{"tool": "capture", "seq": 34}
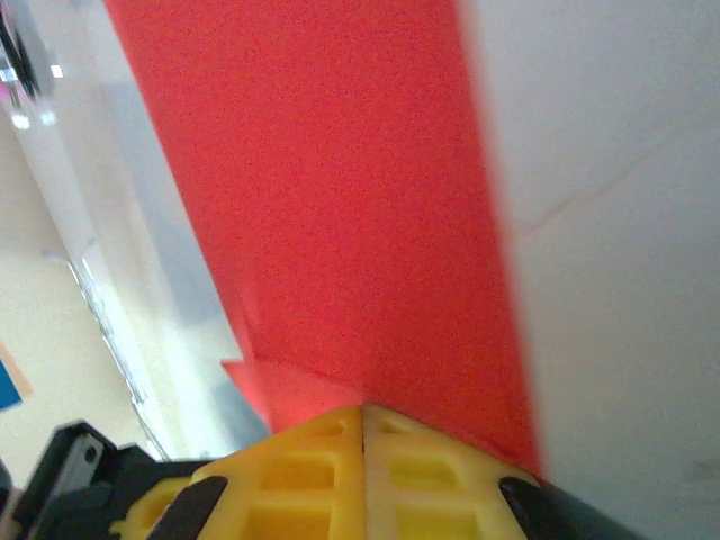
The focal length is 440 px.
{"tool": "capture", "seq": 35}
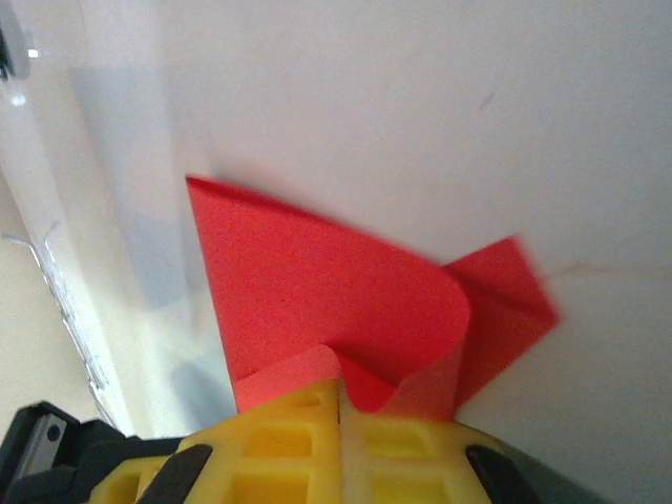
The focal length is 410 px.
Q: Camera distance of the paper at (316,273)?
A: roughly 3.3 in
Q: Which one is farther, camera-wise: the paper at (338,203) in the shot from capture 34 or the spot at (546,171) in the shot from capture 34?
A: the paper at (338,203) in the shot from capture 34
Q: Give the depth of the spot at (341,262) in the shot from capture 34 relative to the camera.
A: roughly 3.3 in
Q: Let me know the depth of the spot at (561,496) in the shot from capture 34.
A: roughly 2.4 in
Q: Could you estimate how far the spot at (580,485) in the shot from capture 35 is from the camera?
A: roughly 2.3 in
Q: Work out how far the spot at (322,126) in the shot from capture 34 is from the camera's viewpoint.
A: roughly 2.8 in
